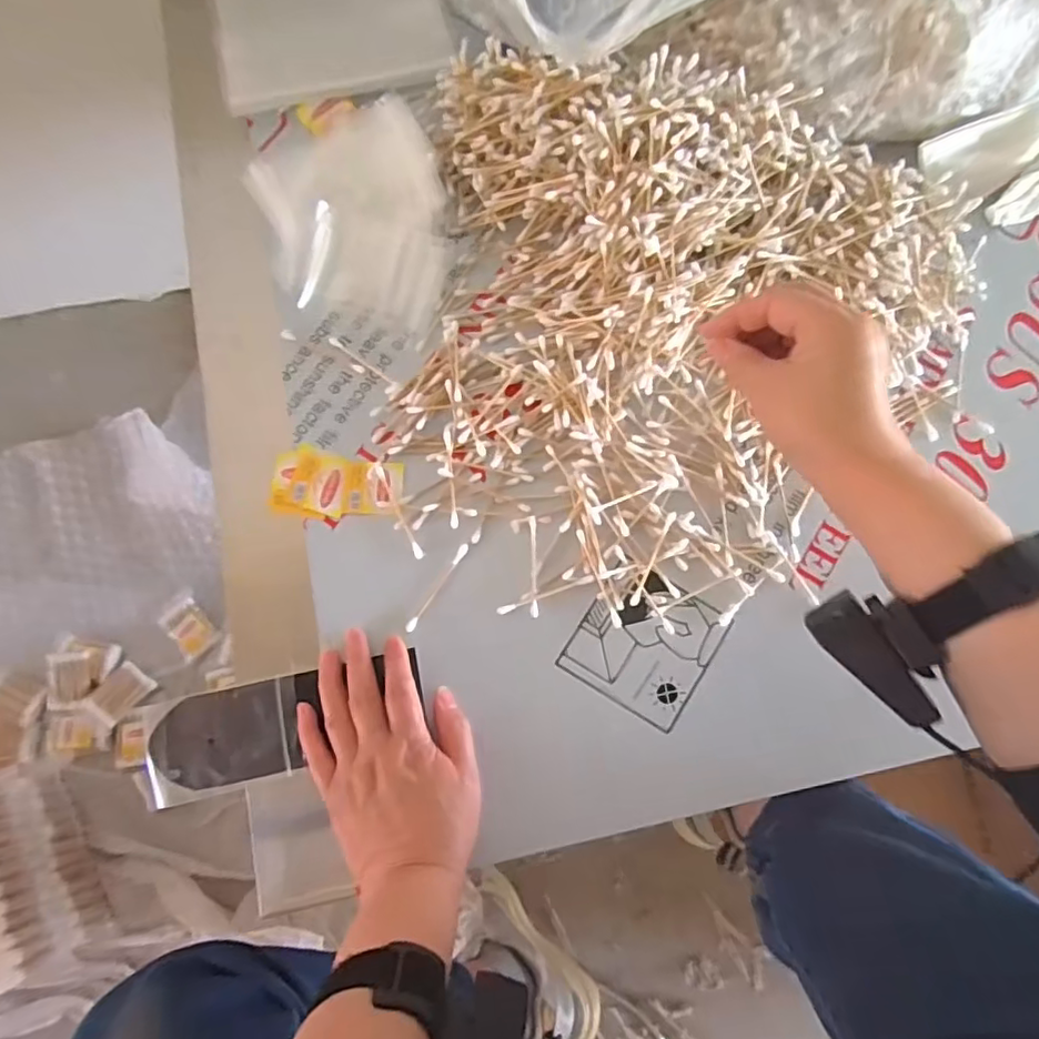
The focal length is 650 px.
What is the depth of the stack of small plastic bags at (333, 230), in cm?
50.7
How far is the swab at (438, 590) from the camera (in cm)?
45.3
